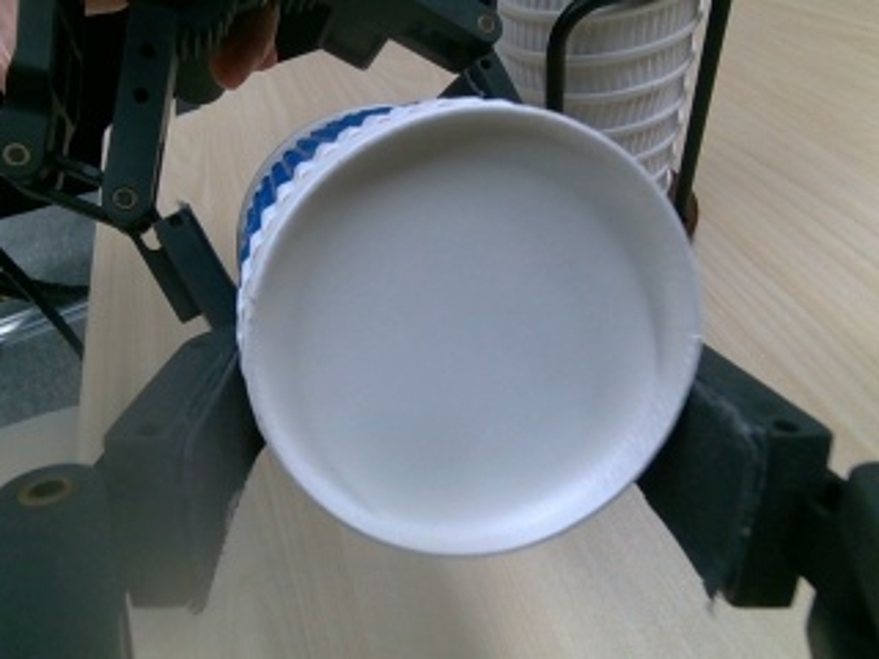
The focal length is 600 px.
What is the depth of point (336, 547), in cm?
21.9
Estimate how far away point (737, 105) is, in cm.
34.6
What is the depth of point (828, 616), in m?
0.066
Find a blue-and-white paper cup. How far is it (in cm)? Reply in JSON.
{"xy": [468, 314], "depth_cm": 7.6}
